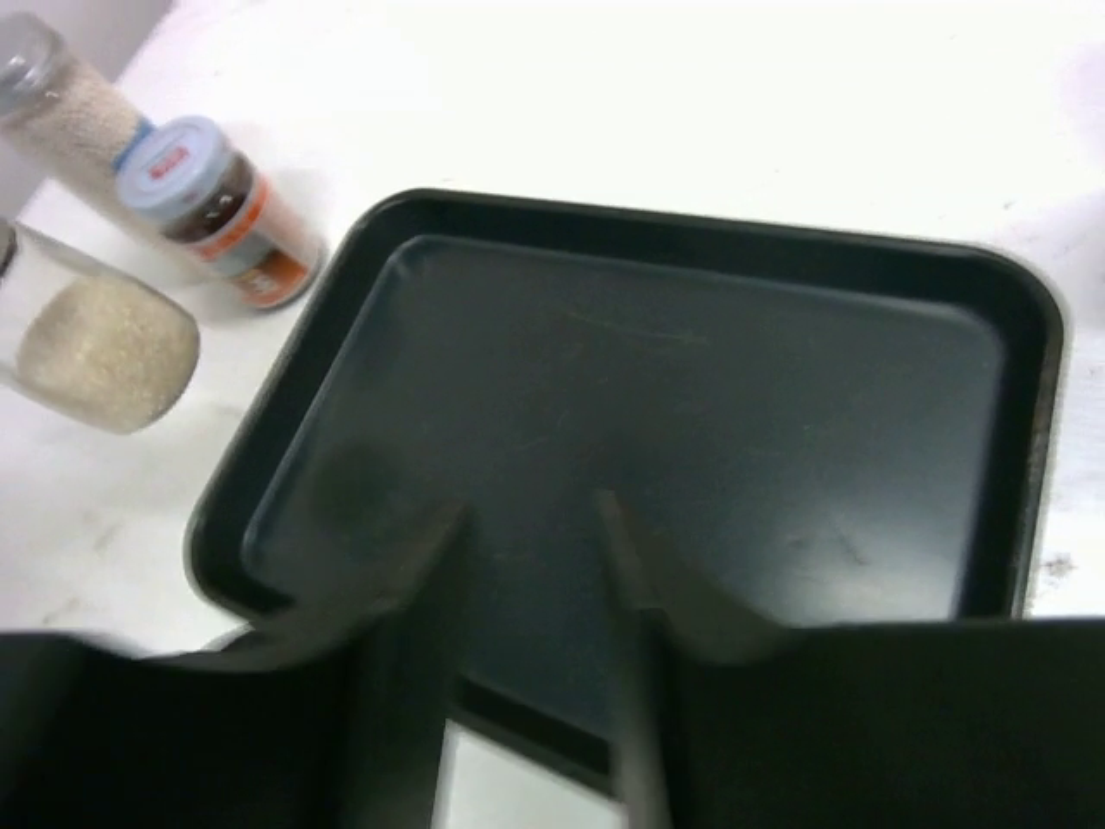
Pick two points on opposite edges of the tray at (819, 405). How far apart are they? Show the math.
Physical span ≈ 34.4 cm
Opposite edges: (226, 457), (1030, 542)
Apparent span = √((1030 - 226)² + (542 - 457)²) = 808 px
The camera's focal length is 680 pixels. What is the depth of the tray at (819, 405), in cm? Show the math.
Depth = focal length × physical span / apparent span = 680 × 34.4 / 808 = 29.0 cm
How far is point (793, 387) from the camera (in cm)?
29.2
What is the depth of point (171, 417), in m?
0.40
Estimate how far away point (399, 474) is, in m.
0.33
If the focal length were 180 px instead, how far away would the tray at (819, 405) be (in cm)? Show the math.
Depth = focal length × physical span / apparent span = 180 × 34.4 / 808 = 7.7 cm
